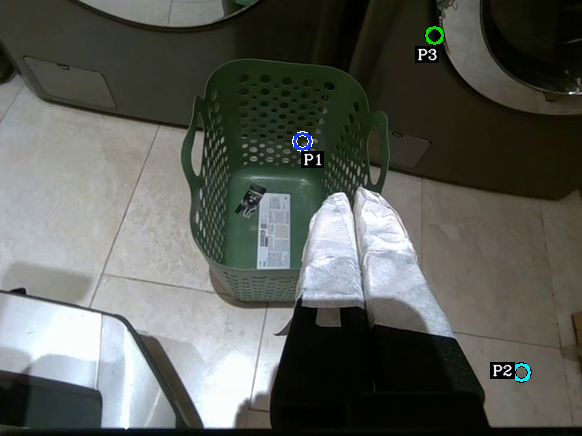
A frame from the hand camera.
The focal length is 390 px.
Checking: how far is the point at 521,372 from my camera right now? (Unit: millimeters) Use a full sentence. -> The estimated depth of the point at 521,372 from the camera is 807 millimeters.
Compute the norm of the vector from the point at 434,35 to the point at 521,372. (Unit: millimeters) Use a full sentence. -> distance from the point at 434,35 to the point at 521,372 is roughly 713 millimeters
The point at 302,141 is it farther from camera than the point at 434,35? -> Yes.
